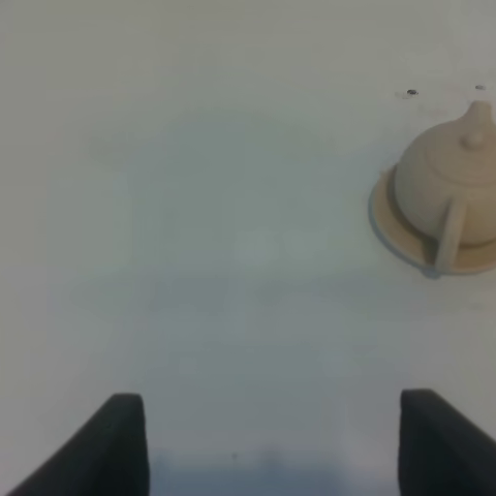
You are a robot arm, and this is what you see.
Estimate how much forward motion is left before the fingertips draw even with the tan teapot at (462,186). 27.7 centimeters from the fingertips.
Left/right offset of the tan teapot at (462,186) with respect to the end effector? I'd say 13.1 centimeters to the right.
